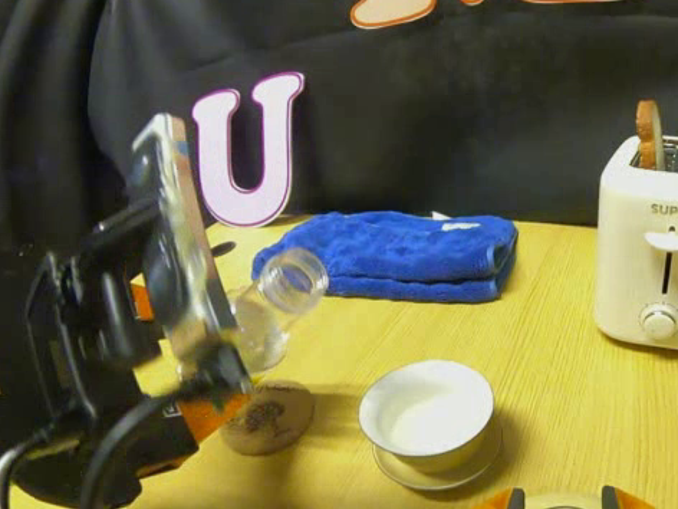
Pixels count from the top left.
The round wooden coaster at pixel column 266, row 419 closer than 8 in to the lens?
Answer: No
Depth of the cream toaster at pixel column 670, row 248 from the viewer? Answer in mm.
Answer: 255 mm
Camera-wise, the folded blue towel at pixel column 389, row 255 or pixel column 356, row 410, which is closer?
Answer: Pixel column 356, row 410
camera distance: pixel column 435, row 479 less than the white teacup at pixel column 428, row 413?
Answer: Yes
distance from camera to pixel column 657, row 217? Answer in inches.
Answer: 10.5 in
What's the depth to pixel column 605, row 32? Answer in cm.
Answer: 42.9 cm
